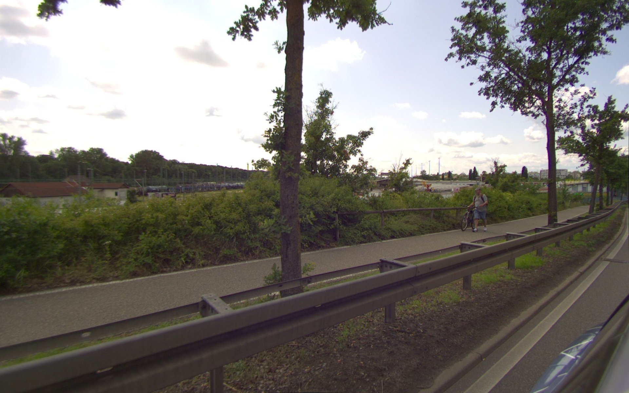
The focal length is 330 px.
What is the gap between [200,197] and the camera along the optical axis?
6.94 metres

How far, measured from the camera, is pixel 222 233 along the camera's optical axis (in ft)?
21.7

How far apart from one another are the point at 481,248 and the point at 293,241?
15.9ft

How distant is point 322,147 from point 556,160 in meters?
7.95

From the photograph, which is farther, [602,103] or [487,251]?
[602,103]

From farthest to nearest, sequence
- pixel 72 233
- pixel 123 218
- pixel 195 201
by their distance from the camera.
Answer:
pixel 195 201 > pixel 123 218 > pixel 72 233

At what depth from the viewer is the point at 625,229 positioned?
14.4 metres

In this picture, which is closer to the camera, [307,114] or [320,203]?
[307,114]

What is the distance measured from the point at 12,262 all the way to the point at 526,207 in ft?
75.9

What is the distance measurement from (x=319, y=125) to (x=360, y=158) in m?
2.20

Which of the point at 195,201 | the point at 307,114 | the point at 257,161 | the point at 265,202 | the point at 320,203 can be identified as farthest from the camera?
the point at 257,161

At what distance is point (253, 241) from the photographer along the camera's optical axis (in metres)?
6.63

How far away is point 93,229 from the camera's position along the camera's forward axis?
206 inches

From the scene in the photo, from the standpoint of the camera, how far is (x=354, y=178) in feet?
37.2

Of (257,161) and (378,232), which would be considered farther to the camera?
(257,161)

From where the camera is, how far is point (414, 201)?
39.0 ft

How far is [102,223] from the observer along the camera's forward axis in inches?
209

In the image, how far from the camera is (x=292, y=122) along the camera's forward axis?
11.0 ft

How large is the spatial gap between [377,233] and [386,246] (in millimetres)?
1060

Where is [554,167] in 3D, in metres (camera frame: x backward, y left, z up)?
(-11.08, -8.33, 0.84)

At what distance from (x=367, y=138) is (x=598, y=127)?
17344mm

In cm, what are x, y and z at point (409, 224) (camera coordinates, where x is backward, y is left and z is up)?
(-1051, -320, -99)

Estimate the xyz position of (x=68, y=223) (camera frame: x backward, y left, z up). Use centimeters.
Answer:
(-481, 357, -44)
